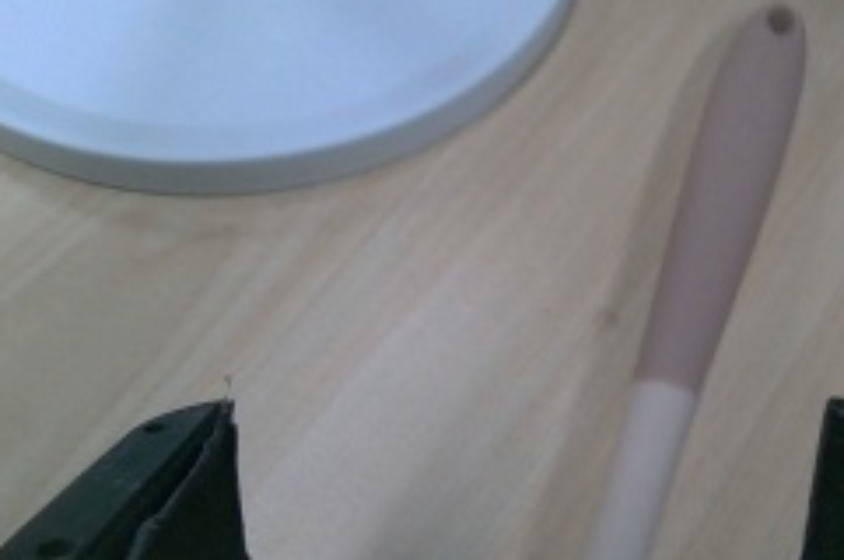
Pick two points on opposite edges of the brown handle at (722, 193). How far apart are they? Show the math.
Real size ≈ 2.2 cm
Edges: (686, 183), (766, 207)
Size in pixels = √((766 - 686)² + (207 - 183)²) = 84 px
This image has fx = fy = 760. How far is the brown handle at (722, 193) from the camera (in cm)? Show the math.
Depth = focal length × real size / size in pixels = 760 × 2.2 / 84 = 19.9 cm
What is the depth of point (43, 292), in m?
0.18
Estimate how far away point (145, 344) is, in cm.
17.7
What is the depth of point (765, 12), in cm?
22.5
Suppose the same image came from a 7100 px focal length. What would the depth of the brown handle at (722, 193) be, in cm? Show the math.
Depth = focal length × real size / size in pixels = 7100 × 2.2 / 84 = 186.0 cm
